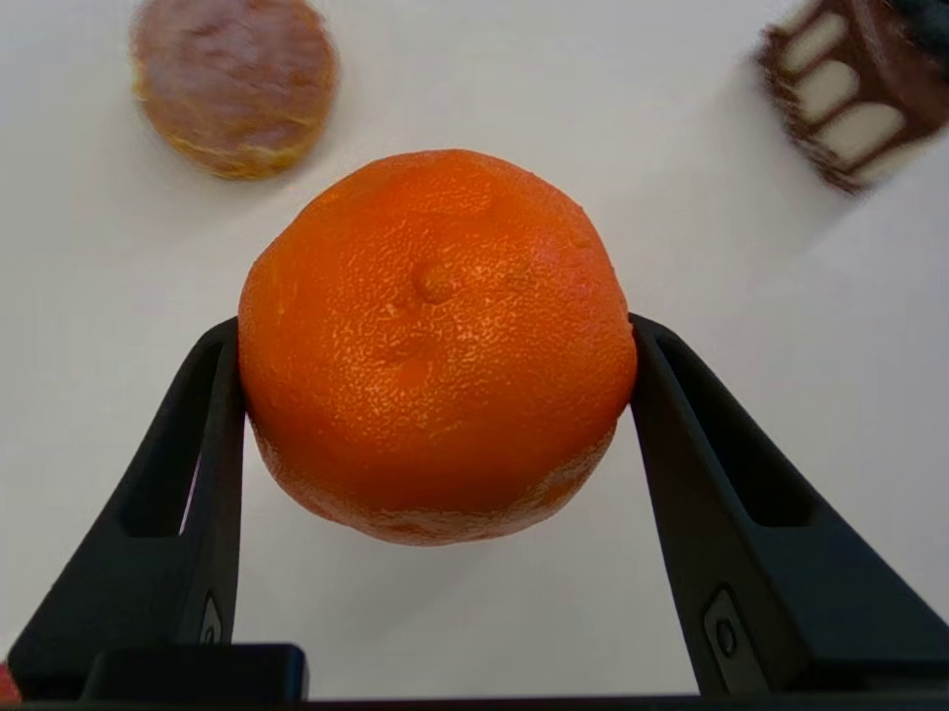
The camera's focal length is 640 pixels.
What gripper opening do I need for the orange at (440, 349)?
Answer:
Somewhere near 6.3 centimeters.
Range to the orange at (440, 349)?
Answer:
8.8 centimeters.
